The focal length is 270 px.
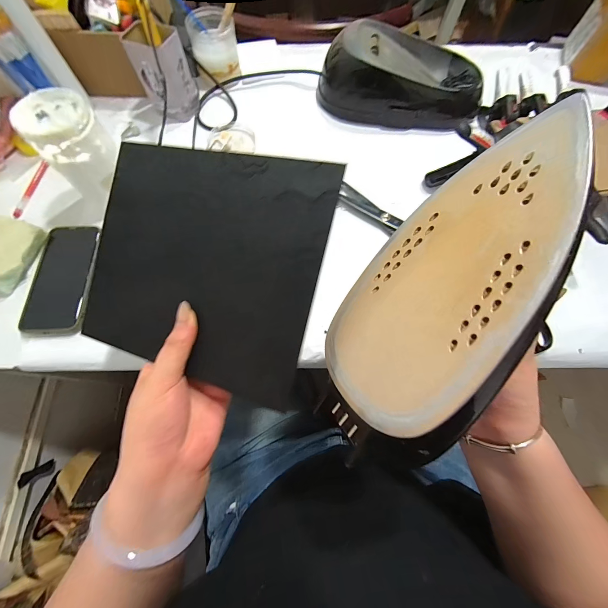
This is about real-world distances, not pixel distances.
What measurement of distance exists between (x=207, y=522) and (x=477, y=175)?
587 mm

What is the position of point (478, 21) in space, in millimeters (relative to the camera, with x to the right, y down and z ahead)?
(879, -1421, 1360)

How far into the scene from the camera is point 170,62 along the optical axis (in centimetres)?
43.7

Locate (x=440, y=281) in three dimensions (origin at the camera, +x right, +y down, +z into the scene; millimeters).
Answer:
(84, -14, 167)

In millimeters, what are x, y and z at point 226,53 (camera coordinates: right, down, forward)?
(-146, -471, 509)

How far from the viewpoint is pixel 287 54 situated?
0.567 meters

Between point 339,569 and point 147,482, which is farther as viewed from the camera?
point 339,569

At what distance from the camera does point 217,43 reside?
49.8cm

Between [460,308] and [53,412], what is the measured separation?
90.4 cm

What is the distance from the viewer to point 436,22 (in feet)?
4.333

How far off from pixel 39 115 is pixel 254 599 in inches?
22.72

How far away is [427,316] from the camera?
16.7 cm

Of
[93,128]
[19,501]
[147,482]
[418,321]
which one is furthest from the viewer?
[19,501]

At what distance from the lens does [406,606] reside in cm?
22.1

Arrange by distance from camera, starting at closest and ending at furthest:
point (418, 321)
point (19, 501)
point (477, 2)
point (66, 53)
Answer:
point (418, 321), point (66, 53), point (19, 501), point (477, 2)

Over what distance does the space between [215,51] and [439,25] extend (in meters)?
1.461

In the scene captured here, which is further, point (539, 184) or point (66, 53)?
point (66, 53)

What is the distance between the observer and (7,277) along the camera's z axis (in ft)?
1.219

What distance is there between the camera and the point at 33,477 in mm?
615

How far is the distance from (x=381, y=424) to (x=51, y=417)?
2.771ft

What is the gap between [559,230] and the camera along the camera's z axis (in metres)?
0.132

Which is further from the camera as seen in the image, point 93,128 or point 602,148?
point 602,148

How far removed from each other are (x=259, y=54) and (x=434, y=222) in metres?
0.634
